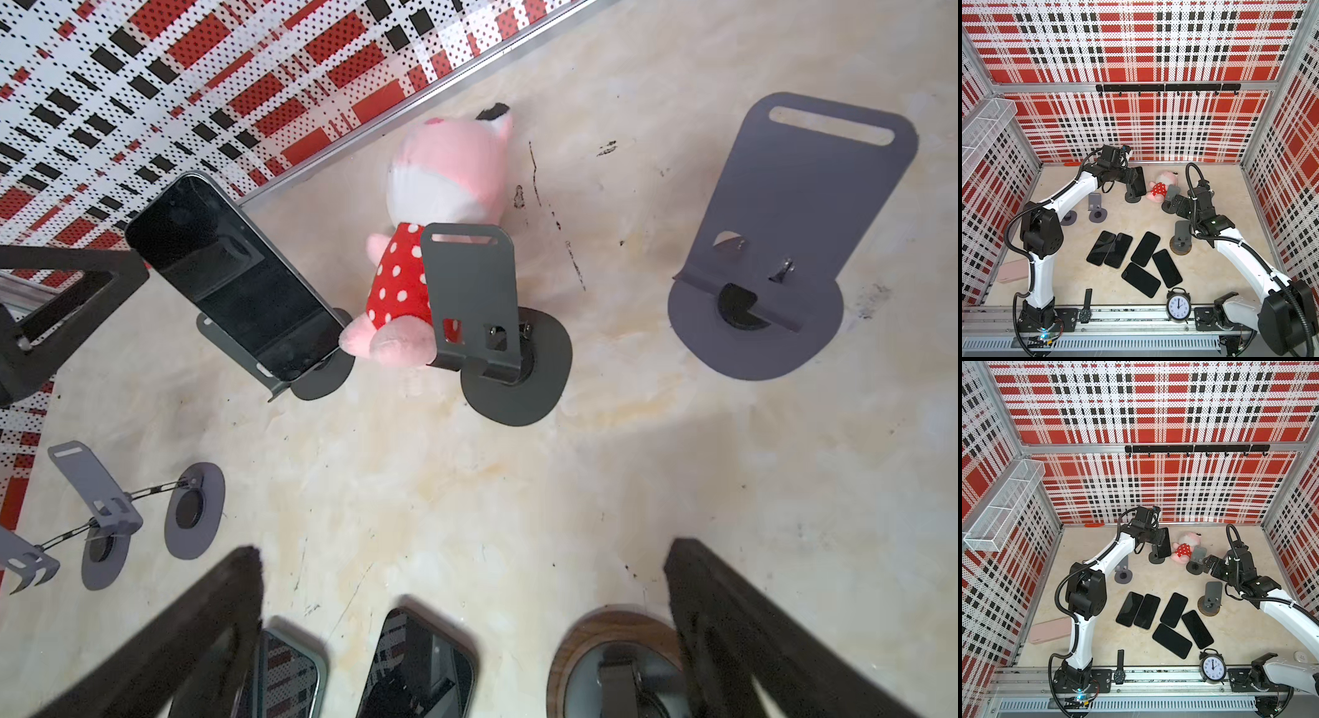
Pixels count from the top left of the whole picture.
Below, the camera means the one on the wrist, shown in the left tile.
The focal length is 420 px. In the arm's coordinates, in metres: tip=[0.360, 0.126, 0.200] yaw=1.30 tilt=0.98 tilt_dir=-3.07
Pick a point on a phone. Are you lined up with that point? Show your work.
Phone: pixel (235, 290)
Going straight down, the gripper lands at: (603, 555)
Offset right in the image: about -0.209 m
Offset up in the image: about 0.160 m
Image right, in the arm's axes = (cos(yaw), sin(yaw)) = (cos(1.30), sin(1.30)) = (0.267, 0.964)
Image up, in the arm's axes = (-sin(yaw), cos(yaw)) = (-0.964, 0.267)
Move = offset right * image right + offset up * image up = -0.209 * (0.267, 0.964) + 0.160 * (-0.964, 0.267) = (-0.210, -0.159) m
New position = tip + move = (0.360, 0.126) + (-0.210, -0.159) = (0.150, -0.033) m
Length of the move = sqrt((-0.210)^2 + (-0.159)^2) = 0.263 m
Lined up (within 0.02 m)? 0.263 >= 0.02, so no
